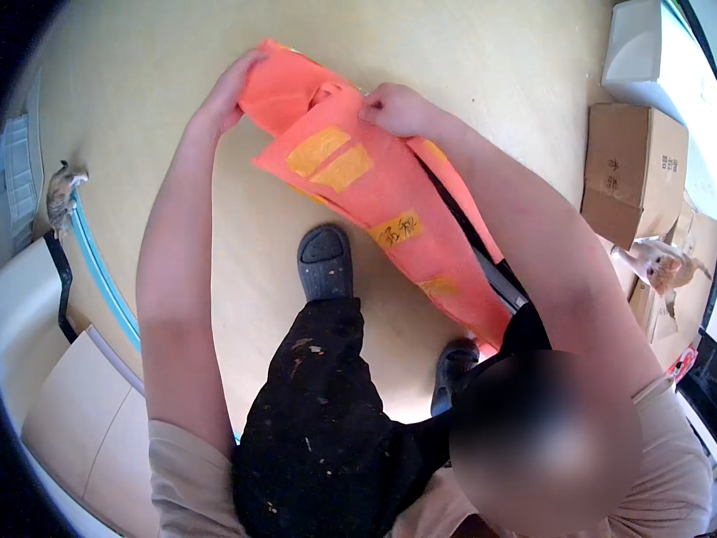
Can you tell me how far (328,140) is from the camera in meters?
0.35

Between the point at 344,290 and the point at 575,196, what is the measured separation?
22.11 inches

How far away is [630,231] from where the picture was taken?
33.8cm

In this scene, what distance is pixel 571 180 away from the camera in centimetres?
45.9

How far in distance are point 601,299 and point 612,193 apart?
1.412 ft

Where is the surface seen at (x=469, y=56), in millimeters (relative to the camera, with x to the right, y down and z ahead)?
(191, -401, 372)

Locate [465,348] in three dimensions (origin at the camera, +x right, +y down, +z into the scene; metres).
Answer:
(0.267, 0.206, 0.648)

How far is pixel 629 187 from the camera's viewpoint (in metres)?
0.32

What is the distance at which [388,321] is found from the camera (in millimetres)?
629

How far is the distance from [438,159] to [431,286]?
0.22 m

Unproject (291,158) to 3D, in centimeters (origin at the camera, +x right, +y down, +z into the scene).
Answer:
(-9.6, -14.8, 34.9)

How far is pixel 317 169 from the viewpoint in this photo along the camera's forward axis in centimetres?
36.4

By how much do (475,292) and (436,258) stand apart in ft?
0.32

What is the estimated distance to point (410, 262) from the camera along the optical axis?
0.45m

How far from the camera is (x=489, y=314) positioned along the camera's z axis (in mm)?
463

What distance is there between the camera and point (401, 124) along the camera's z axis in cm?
30.2
